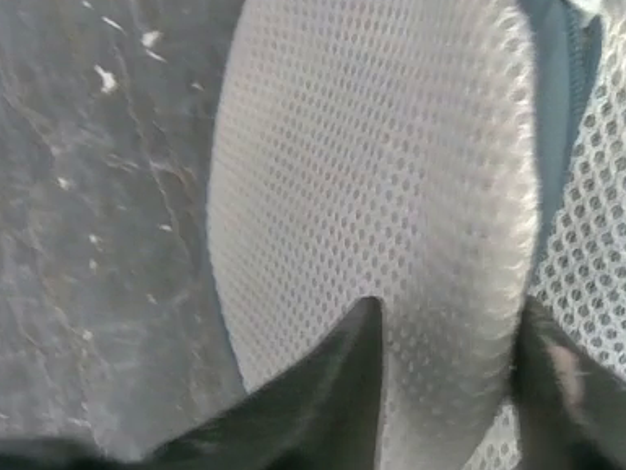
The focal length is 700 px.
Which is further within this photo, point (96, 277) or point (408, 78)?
point (96, 277)

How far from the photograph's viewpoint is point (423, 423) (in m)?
0.15

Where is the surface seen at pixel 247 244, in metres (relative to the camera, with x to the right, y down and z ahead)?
(-0.017, 0.003, 0.200)

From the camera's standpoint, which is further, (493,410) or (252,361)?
(252,361)

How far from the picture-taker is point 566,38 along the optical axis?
0.11 metres

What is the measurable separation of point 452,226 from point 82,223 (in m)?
0.22

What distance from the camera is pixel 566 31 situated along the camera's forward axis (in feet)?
0.37

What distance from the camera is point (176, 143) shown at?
29.7cm

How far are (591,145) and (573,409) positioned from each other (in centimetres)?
7.2

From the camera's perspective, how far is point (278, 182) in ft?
0.61

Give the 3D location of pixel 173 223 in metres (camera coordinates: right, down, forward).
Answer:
(-0.054, -0.005, 0.301)

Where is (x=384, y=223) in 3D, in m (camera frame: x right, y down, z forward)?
(0.016, -0.002, 0.152)

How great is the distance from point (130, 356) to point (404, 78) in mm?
209

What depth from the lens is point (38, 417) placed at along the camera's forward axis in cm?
33.0

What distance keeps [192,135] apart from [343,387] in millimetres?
209

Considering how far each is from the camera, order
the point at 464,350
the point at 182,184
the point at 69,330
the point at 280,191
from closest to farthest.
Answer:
the point at 464,350 < the point at 280,191 < the point at 182,184 < the point at 69,330

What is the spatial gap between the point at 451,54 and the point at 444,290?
0.05 metres

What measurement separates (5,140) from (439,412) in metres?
0.24

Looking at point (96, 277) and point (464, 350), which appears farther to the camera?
point (96, 277)

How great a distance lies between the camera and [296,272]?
0.18 meters

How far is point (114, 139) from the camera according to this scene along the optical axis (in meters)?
0.30

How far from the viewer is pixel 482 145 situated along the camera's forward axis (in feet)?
0.41

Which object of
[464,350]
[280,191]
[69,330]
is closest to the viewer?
[464,350]
